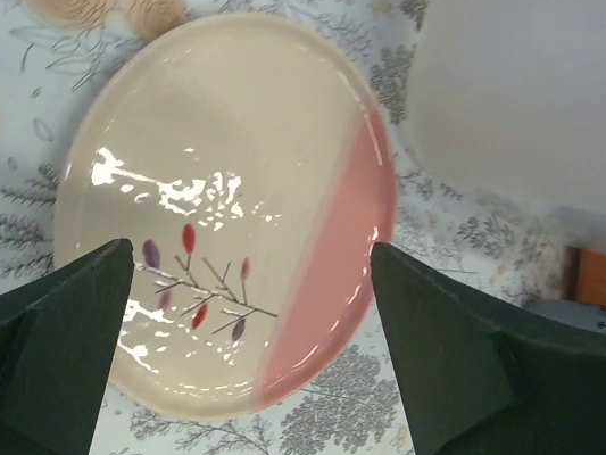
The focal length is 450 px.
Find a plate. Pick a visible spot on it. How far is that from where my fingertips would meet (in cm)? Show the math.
Where the fingertips would meet: pixel (250, 252), depth ≈ 14.9 cm
Plate: pixel (231, 207), depth ≈ 22.7 cm
Forward = object depth - fingertip depth = 22.7 - 14.9 = 7.8 cm
Right of the fingertips ≈ -1.1 cm
Down from the fingertips ≈ -1.3 cm
Total distance = √(forward² + right² + down²) = √(7.8² + (-1.1)² + (-1.3)²) = 8.0 cm
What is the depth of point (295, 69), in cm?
23.7
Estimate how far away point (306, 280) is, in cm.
26.4
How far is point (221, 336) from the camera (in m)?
0.233
